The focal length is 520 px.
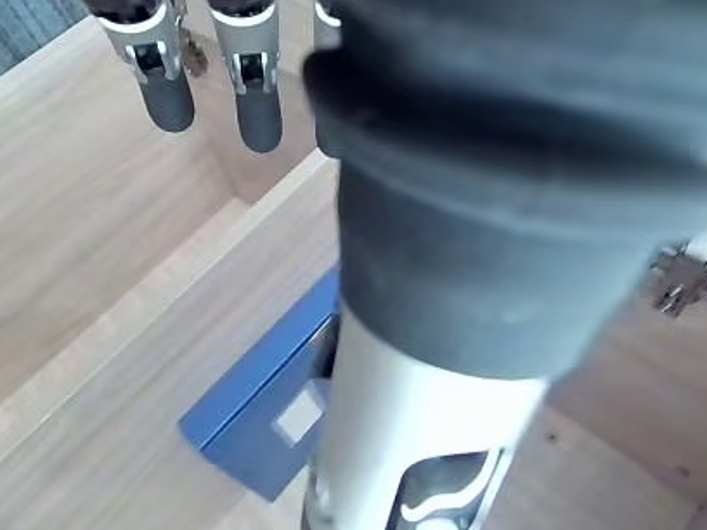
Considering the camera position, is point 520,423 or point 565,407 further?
point 565,407

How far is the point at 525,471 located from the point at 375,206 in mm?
588

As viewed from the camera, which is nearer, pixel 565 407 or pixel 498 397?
pixel 498 397

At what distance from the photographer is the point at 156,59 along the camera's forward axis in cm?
13.5

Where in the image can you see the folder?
(262, 413)

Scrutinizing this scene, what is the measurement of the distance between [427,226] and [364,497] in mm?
41

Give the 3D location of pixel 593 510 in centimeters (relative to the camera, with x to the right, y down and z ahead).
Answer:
(23.9, 24.5, 55.8)

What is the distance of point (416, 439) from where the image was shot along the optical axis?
2.63 inches

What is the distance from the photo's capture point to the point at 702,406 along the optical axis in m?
0.451

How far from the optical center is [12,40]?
1.984 ft

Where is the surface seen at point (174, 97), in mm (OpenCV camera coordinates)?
(-58, -54, 164)

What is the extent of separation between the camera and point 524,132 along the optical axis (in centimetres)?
4.8

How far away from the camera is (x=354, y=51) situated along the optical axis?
52 millimetres

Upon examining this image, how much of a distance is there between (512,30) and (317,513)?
10.1 cm

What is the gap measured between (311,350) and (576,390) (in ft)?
0.891

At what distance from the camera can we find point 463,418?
64 millimetres

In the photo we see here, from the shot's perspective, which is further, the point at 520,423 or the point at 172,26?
the point at 172,26

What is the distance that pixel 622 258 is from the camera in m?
0.069
